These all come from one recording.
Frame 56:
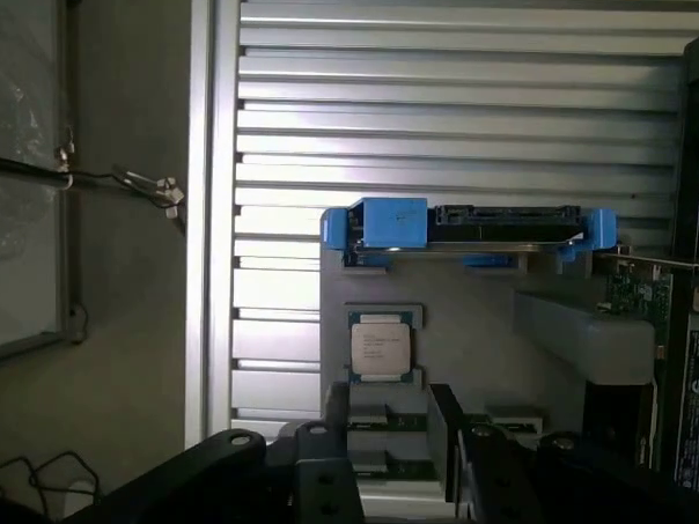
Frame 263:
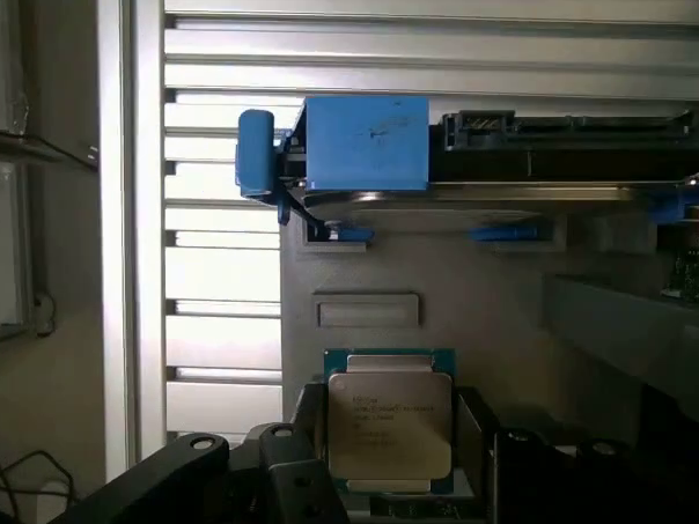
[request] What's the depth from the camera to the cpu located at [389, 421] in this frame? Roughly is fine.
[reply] 14 cm
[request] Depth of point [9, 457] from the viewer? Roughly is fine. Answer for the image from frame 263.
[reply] 113 cm
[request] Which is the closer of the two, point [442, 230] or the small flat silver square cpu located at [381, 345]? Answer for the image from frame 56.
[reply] Point [442, 230]
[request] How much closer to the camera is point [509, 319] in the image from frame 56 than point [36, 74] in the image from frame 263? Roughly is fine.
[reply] 70 cm
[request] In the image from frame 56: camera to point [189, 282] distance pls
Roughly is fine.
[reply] 35 cm
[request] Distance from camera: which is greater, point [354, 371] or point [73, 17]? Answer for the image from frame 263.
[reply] Point [73, 17]
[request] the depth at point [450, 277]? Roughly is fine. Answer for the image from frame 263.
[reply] 25 cm
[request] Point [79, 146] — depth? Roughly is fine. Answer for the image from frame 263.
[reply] 105 cm
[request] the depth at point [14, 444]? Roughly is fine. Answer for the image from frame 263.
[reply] 113 cm
